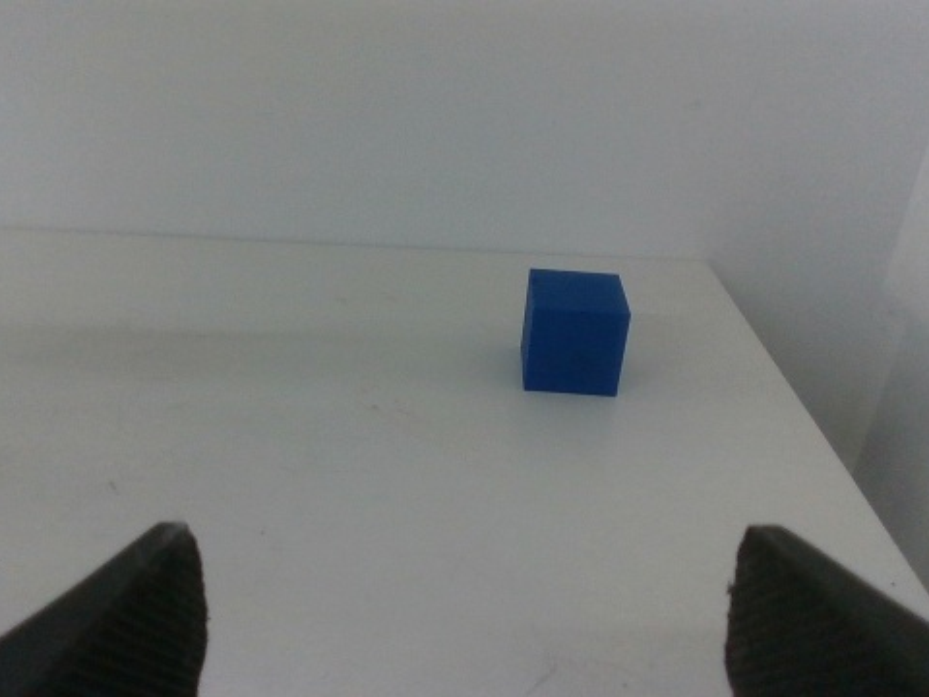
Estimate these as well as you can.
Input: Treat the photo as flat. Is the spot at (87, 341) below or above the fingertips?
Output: above
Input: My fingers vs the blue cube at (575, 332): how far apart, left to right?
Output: right by 7.1cm
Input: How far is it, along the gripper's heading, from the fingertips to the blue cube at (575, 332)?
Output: 32.8cm
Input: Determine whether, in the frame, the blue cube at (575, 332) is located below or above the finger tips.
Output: above
